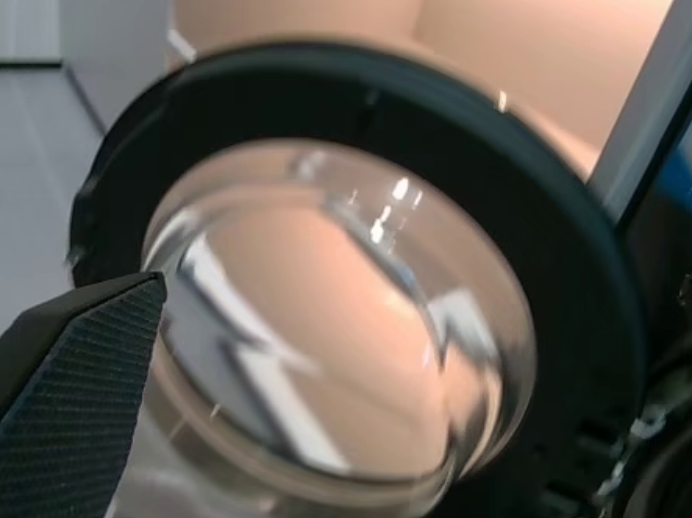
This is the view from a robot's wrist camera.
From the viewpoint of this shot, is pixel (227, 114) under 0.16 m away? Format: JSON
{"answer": false}
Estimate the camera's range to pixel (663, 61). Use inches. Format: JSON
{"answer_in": 13.5}
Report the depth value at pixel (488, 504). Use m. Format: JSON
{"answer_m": 0.464}
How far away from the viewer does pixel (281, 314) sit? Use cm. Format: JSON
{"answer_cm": 40.1}
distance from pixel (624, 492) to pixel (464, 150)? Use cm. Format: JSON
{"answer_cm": 29.2}
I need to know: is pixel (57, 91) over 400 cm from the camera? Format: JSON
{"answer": false}
